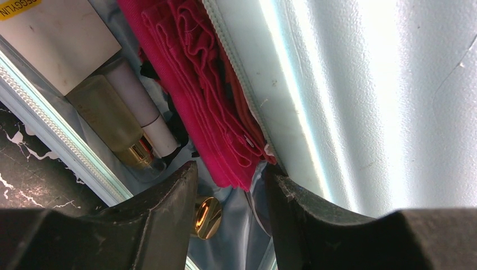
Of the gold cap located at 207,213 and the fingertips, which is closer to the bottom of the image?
The gold cap located at 207,213
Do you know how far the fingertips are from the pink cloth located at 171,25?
Approx. 13.9 cm
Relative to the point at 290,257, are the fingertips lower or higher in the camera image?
Higher
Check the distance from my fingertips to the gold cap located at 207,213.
Approx. 19.4 cm
